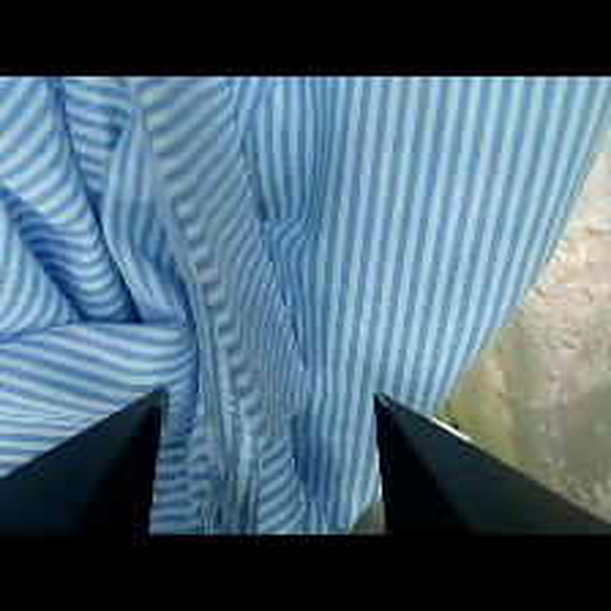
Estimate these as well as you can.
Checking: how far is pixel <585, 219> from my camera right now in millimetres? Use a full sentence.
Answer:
From the viewpoint of this photo, pixel <585, 219> is 162 millimetres away.
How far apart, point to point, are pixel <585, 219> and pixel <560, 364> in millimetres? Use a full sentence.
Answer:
Taking depth into account, pixel <585, 219> and pixel <560, 364> are 43 millimetres apart.
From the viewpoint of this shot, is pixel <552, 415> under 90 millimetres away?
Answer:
nope
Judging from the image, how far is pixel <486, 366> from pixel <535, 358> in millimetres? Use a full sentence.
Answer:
The real-world distance between pixel <486, 366> and pixel <535, 358> is approximately 14 millimetres.
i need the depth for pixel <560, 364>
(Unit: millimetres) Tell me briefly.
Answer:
The camera depth at pixel <560, 364> is 182 millimetres.
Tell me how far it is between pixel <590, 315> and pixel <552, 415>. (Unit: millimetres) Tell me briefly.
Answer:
The straight-line distance between pixel <590, 315> and pixel <552, 415> is 34 millimetres.
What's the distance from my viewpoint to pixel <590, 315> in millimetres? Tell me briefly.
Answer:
Pixel <590, 315> appears at a camera distance of 173 millimetres.
